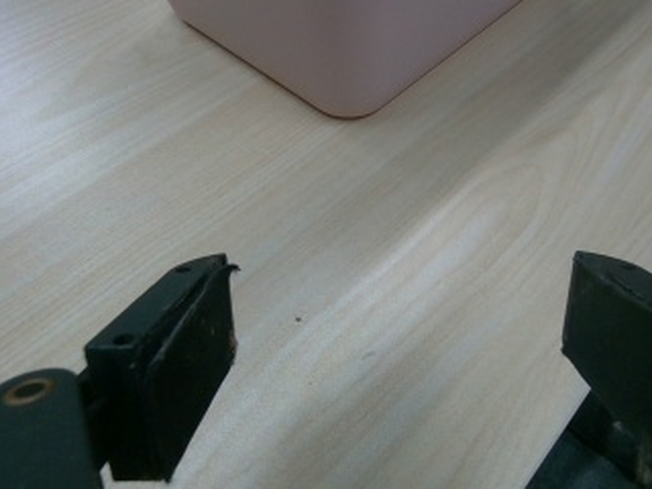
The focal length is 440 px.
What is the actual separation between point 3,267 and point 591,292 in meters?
0.191

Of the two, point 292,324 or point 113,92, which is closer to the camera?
point 292,324

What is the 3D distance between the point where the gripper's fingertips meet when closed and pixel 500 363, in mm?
55

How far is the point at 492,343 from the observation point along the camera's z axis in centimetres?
14.2

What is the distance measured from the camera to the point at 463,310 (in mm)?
149

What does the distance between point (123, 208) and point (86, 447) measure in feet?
0.469

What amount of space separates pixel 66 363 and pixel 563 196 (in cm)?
19.0

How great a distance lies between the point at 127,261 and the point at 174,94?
0.303 feet

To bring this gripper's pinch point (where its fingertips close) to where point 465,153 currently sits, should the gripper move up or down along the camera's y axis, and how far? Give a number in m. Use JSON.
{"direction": "up", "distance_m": 0.047}

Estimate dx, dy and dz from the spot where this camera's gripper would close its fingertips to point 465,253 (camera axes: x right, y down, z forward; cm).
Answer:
(3.2, -0.4, 4.9)

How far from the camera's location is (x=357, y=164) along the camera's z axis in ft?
0.616

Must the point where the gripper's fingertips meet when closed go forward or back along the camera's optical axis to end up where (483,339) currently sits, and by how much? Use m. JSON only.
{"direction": "forward", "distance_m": 0.031}

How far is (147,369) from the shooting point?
2.73 inches

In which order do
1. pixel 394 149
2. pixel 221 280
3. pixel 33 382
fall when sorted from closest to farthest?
pixel 33 382
pixel 221 280
pixel 394 149

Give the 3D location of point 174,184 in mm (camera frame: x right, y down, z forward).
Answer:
(-62, -25, 188)

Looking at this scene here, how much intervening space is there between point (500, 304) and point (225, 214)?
0.357 feet

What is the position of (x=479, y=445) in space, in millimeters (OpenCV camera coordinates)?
(45, 59, 126)

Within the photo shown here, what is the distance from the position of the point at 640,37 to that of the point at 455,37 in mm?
108

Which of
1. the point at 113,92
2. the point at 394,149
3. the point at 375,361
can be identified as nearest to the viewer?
the point at 375,361

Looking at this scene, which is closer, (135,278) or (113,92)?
(135,278)

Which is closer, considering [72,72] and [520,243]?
[520,243]

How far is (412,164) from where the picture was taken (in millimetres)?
186

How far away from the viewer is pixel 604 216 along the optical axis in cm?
16.5

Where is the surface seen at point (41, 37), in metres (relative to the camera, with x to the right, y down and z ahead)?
(-0.151, -0.111, 0.249)

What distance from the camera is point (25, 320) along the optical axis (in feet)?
0.520

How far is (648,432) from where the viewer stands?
0.065 meters

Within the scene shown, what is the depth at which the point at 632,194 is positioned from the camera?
0.557ft
